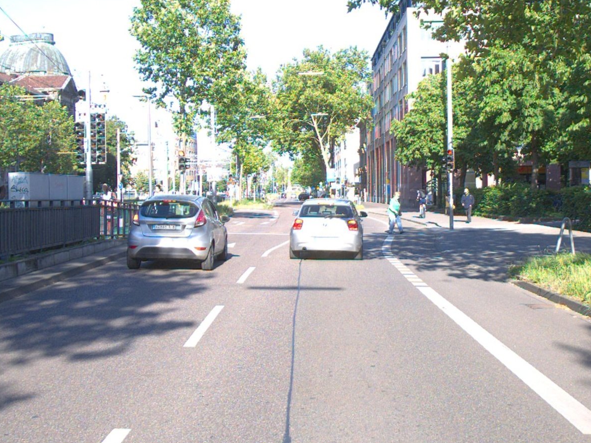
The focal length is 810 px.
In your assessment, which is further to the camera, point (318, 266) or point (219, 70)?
point (219, 70)

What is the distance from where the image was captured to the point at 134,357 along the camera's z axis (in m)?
7.71

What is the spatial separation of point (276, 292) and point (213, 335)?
12.9 feet

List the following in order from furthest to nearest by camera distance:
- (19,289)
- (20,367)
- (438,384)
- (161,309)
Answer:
1. (19,289)
2. (161,309)
3. (20,367)
4. (438,384)

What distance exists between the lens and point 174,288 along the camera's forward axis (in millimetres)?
13123

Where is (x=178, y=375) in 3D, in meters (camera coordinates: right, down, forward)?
(-1.00, 1.26, 7.05)

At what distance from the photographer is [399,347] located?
8199 millimetres

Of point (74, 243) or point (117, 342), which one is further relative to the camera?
point (74, 243)

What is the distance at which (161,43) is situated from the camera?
3653 centimetres

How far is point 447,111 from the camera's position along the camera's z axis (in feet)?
181

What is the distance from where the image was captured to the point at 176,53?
1425 inches

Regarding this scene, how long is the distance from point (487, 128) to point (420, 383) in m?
36.5

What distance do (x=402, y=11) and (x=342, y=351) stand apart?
221 inches

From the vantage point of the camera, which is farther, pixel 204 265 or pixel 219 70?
pixel 219 70

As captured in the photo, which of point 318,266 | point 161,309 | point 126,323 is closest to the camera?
point 126,323

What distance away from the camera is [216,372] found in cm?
710

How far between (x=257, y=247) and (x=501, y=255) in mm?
6956

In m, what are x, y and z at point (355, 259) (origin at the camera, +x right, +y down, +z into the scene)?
(1.44, 0.86, 19.43)

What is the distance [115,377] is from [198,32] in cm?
3135

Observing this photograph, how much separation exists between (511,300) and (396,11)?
4.44 m

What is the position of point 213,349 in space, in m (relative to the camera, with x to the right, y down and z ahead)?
(-0.81, 1.22, 8.18)

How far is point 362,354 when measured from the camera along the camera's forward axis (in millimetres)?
7849

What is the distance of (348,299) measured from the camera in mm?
11991
